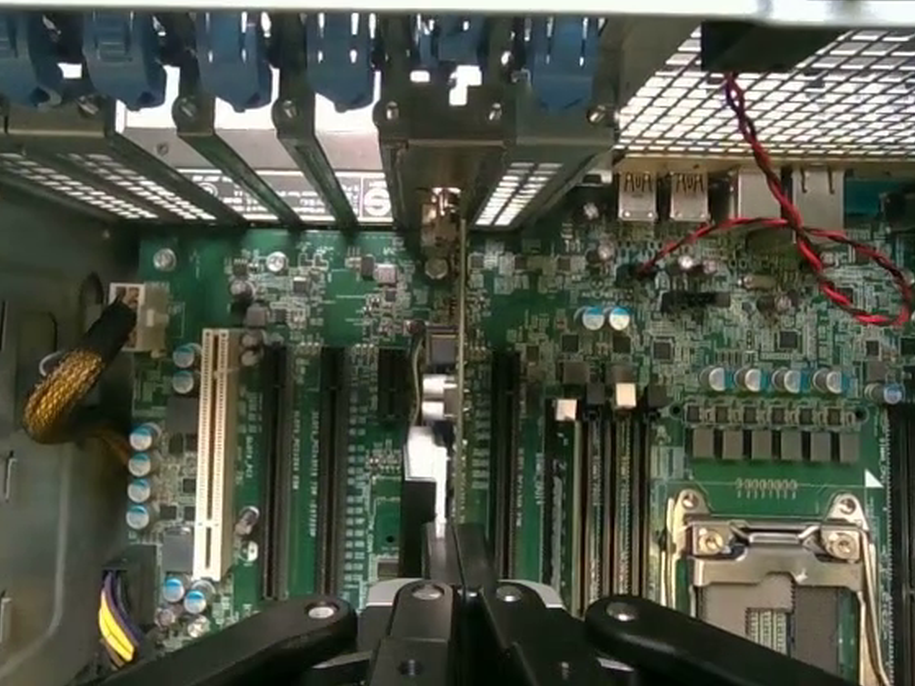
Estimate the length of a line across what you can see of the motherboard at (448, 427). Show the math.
Real span ≈ 27.5 cm
Edges: (135, 412), (890, 450)
Span in the image = √((890 − 135)² + (450 − 412)²) = 756 px
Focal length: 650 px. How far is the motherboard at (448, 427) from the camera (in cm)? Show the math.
Depth = focal length × real span / span in the image = 650 × 27.5 / 756 = 23.6 cm
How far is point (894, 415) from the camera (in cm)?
22.9
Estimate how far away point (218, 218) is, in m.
0.223
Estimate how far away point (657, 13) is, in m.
0.087
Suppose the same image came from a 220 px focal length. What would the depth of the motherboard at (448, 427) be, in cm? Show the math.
Depth = focal length × real span / span in the image = 220 × 27.5 / 756 = 8.0 cm
